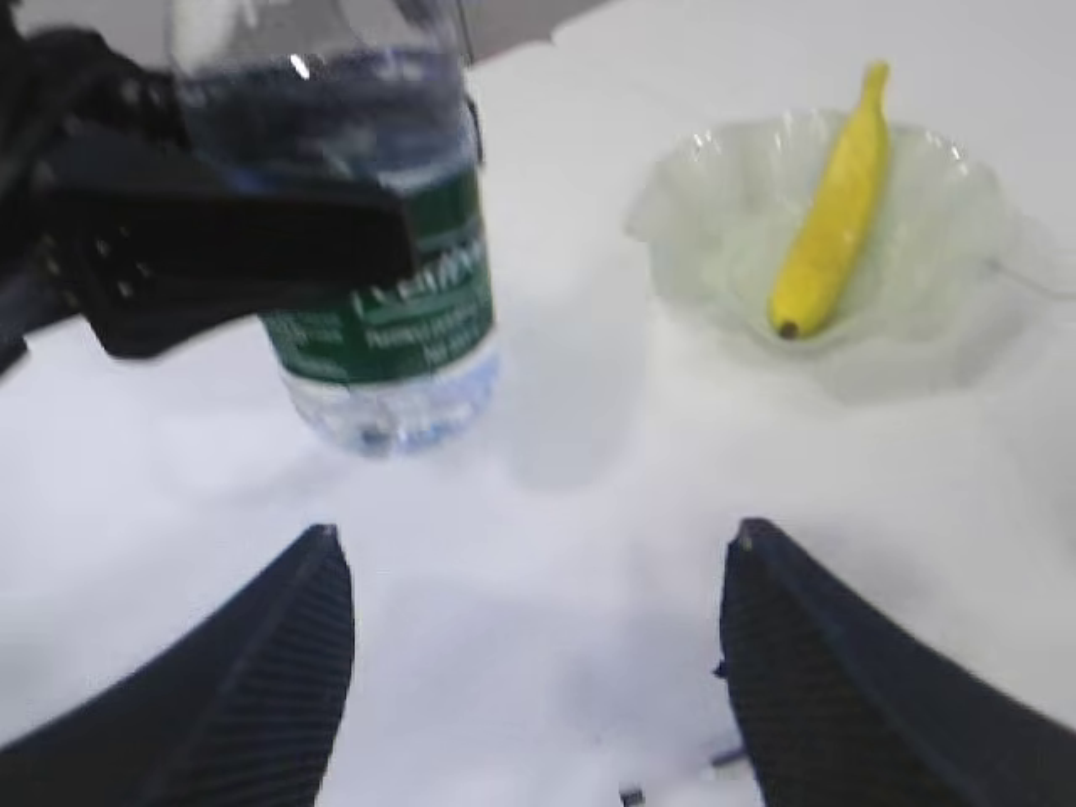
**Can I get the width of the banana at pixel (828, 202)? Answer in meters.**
about 0.039m

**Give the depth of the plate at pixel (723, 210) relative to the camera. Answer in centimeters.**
about 59.2cm

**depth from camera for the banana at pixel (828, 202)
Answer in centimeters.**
about 54.0cm

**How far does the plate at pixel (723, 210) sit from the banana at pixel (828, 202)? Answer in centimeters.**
about 7.6cm

